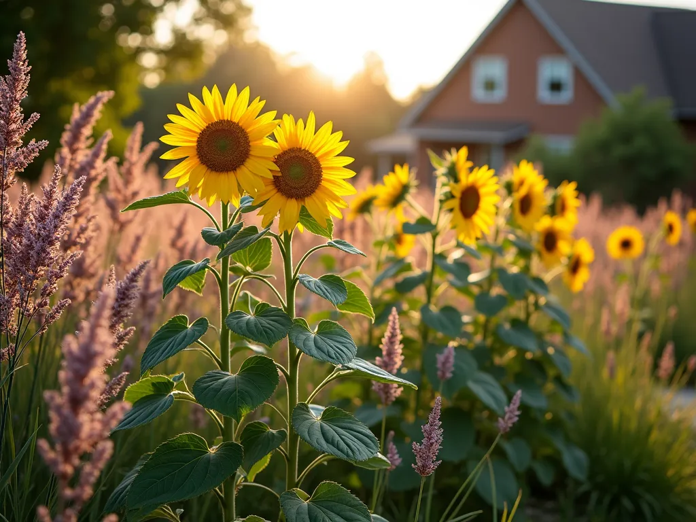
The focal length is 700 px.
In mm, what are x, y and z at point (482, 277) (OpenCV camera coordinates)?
(621, 77, 3254)

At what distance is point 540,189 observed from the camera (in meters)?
3.49

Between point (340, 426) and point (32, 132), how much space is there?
16402 millimetres

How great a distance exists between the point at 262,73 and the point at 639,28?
25.4 metres

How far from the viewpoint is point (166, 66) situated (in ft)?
74.3

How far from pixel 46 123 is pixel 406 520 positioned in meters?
16.3

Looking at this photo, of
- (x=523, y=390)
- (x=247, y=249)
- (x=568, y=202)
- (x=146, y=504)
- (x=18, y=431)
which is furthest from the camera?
(x=568, y=202)

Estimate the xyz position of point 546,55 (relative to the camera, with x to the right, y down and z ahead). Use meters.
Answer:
(7.44, -7.72, 26.41)

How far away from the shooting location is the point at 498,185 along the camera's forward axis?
3082 millimetres

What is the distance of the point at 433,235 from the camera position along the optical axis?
2.98m

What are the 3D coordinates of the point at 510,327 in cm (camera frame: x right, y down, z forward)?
(75, 30, 322)

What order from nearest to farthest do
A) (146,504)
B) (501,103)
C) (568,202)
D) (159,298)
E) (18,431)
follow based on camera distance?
(146,504) → (18,431) → (159,298) → (568,202) → (501,103)

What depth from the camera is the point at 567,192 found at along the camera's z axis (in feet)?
12.6

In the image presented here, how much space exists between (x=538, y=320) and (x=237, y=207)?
346 centimetres

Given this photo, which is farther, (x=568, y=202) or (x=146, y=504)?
(x=568, y=202)

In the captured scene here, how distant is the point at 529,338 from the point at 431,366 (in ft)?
2.09

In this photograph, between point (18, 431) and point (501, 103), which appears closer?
point (18, 431)

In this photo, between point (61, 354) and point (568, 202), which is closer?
point (61, 354)

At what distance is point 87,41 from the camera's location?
1750 centimetres

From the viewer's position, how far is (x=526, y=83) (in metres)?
26.7

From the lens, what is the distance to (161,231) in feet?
16.5

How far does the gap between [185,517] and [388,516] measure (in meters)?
0.92

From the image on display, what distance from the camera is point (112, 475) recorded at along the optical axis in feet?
7.47
